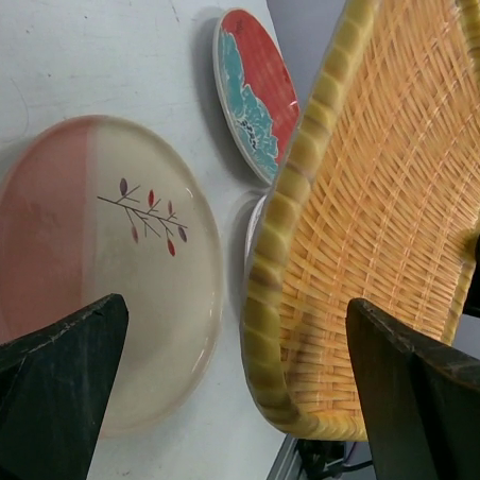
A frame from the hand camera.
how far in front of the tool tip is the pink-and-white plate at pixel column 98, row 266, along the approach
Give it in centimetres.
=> around 8.1 centimetres
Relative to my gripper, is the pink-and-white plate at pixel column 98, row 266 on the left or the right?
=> left
